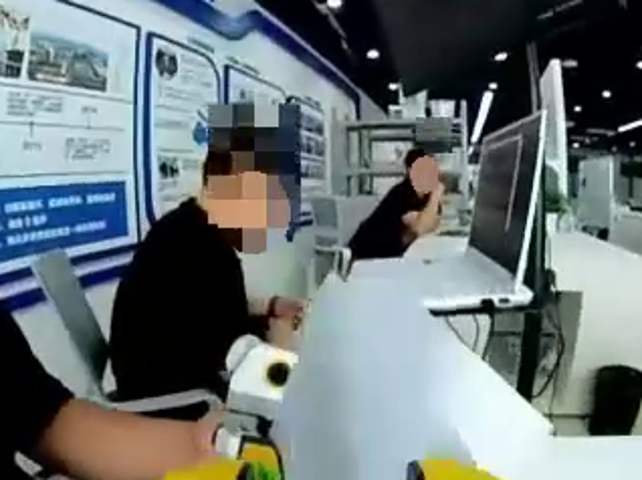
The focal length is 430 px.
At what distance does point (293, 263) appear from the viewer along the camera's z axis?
3586 millimetres

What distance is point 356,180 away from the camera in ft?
16.809

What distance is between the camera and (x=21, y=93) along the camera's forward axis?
3.884ft

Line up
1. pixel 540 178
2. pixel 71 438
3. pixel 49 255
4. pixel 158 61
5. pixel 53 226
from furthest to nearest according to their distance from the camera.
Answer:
pixel 158 61, pixel 53 226, pixel 49 255, pixel 540 178, pixel 71 438

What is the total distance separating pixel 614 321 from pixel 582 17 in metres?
1.577

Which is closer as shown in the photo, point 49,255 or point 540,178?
point 540,178

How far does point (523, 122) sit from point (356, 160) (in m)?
4.788

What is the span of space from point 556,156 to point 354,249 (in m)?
1.719

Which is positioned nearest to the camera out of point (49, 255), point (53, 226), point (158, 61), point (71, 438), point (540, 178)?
point (71, 438)

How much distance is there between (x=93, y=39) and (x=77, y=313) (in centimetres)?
121.3

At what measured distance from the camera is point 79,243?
1515mm

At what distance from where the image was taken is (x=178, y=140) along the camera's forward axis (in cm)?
213.3

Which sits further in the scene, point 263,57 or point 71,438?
point 263,57

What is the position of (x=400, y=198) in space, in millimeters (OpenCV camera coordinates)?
(490, -259, 2589)

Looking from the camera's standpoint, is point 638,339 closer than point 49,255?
No

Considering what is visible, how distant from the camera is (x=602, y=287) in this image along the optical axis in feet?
4.931

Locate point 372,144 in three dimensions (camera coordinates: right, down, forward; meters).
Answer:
(0.661, -1.249, 5.398)

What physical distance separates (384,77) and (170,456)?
544.2 cm

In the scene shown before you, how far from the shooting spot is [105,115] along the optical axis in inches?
63.86

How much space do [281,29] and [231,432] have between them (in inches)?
142.55

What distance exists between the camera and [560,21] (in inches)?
16.73

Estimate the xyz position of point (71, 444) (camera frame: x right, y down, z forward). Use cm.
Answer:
(-28.7, 22.7, 38.2)

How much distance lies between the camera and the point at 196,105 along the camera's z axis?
7.469 ft
